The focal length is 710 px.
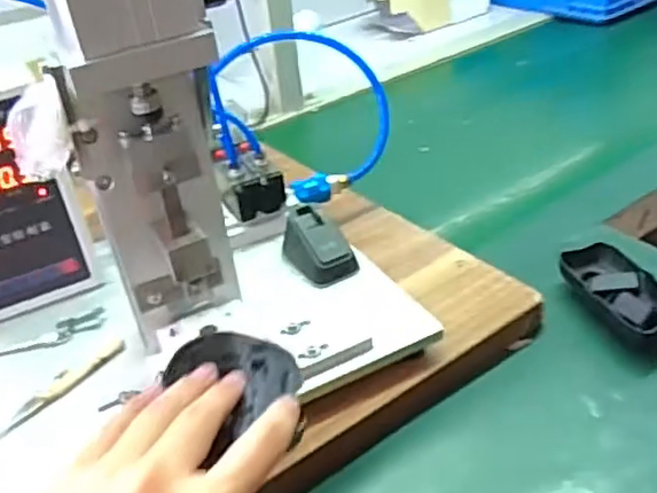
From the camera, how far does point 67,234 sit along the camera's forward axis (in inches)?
22.19

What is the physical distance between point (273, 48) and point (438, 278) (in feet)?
1.67

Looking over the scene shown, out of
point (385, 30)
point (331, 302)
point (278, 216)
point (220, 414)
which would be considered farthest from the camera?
point (385, 30)

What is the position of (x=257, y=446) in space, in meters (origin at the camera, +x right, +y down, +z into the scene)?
(-0.030, 0.085, 0.302)

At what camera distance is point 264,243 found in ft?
2.05

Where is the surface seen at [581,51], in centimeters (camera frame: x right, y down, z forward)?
(44.5, -34.3, 126.3)

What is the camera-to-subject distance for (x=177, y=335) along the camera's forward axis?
18.26 inches

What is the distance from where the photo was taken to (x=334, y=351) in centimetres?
47.9

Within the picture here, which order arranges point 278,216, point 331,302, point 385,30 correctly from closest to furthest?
point 331,302
point 278,216
point 385,30

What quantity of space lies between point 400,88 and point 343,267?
2.767ft

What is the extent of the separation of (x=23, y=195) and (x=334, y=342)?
0.26m

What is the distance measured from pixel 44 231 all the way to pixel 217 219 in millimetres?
175

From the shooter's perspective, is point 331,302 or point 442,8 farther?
point 442,8

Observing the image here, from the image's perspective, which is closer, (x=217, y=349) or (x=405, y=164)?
(x=217, y=349)

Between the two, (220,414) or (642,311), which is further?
(642,311)

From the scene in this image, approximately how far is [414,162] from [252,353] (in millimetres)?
990

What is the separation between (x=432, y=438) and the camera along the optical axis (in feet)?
1.57

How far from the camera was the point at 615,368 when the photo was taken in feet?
1.73

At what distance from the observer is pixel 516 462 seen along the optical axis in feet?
1.51

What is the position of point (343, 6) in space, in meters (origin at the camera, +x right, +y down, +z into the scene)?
(0.026, -0.419, 1.246)

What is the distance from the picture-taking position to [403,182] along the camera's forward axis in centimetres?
135.0

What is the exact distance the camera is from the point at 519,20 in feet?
4.01

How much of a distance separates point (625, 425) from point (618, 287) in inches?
4.34
